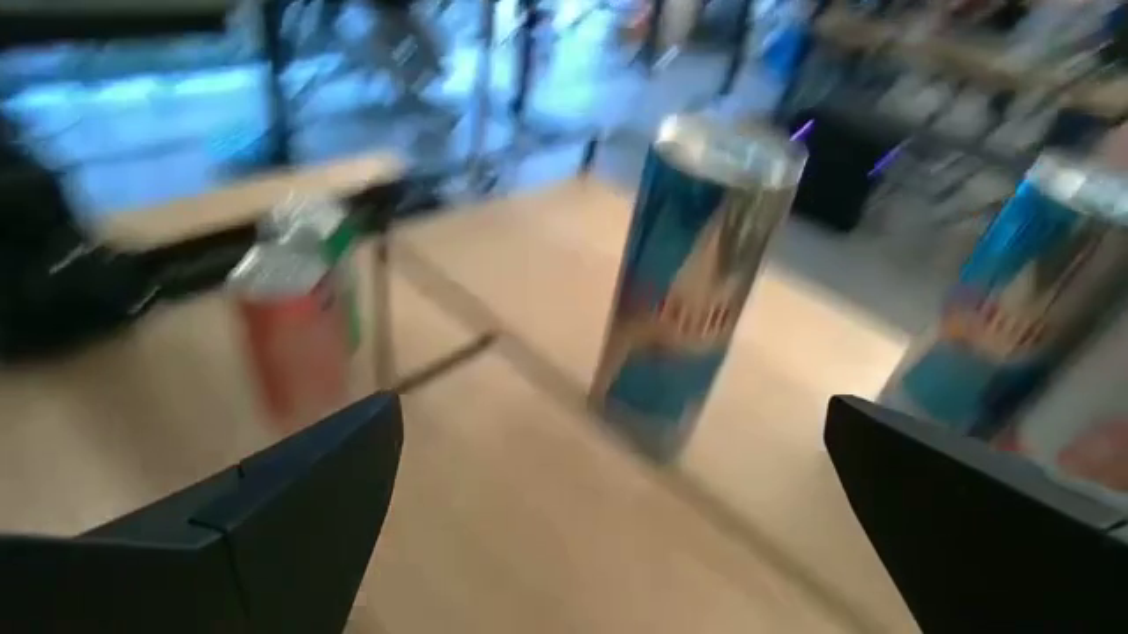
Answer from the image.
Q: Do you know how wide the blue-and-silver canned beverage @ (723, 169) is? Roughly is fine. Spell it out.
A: forty-seven millimetres
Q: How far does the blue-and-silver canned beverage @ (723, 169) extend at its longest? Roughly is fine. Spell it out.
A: one hundred thirty-seven millimetres
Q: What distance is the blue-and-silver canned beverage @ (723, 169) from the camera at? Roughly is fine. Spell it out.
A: one hundred eighty-eight millimetres
